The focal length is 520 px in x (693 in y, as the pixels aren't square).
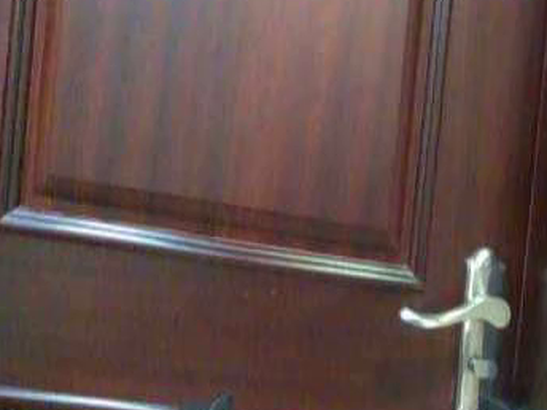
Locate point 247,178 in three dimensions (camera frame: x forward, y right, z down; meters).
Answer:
(0.563, -0.026, -0.020)

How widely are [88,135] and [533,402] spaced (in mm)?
504

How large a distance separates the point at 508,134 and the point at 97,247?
45.1 cm

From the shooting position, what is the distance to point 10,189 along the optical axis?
561 millimetres

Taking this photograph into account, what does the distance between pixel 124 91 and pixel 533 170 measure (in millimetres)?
443

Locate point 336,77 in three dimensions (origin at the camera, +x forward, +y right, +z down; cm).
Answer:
(56.2, 6.9, -10.2)

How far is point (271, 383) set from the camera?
565 mm

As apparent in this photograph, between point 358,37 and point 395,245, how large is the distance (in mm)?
173

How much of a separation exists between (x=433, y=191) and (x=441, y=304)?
0.095 metres

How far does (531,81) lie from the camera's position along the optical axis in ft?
1.839

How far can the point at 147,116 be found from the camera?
0.562m

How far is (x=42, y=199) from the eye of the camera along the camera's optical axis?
0.562m

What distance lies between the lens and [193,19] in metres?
0.560

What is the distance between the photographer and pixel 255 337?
56.5cm

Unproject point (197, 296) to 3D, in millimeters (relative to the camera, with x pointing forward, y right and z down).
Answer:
(565, -78, 74)

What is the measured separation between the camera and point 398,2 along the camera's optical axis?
56.1cm

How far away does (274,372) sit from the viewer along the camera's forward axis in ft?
1.853

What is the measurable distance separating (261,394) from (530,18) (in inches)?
16.96
